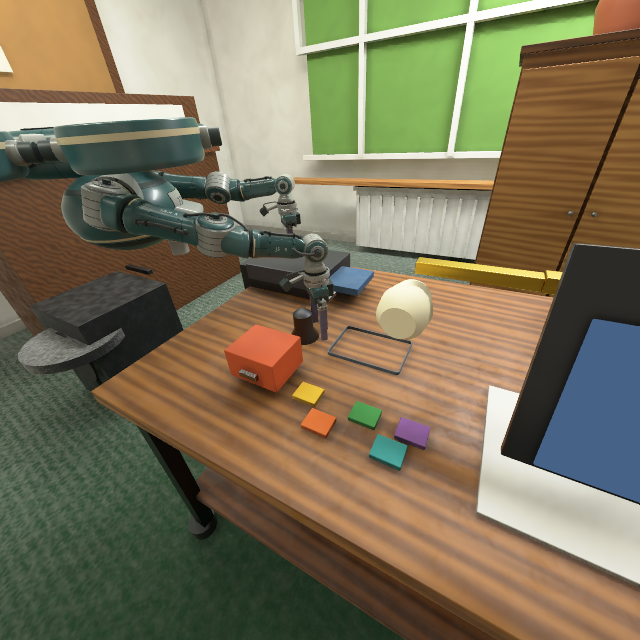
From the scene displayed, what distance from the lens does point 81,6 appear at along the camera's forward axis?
96.06 inches

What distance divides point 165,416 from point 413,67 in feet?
11.204

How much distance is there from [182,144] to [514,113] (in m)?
1.757

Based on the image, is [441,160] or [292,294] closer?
[292,294]

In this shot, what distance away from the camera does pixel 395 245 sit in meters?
3.363

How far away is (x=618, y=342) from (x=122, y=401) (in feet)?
2.960

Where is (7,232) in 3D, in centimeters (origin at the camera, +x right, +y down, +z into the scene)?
(-171.2, -47.9, 163.2)

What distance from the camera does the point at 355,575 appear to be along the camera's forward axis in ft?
2.802

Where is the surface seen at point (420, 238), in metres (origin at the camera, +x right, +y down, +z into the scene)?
(1.077, -0.873, 3.192)

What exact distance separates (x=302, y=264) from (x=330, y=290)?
1.302ft

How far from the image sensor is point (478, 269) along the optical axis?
0.557m

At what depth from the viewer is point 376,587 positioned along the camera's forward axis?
830mm

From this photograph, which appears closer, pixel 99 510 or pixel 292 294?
pixel 292 294

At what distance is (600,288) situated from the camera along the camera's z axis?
30.4 cm

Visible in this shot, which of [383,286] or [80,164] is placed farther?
[383,286]

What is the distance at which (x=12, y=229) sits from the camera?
1.647 metres

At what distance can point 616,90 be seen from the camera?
4.364 ft

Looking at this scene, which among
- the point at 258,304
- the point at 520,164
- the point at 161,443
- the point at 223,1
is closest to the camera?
the point at 161,443

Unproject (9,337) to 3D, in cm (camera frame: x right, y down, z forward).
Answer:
(-258.5, 14.6, 248.0)

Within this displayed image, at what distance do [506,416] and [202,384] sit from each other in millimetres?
694

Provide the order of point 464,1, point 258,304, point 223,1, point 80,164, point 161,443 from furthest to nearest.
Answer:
point 223,1
point 464,1
point 258,304
point 161,443
point 80,164

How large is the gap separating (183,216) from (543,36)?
10.412 feet

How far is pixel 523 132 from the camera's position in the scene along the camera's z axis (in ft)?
5.067
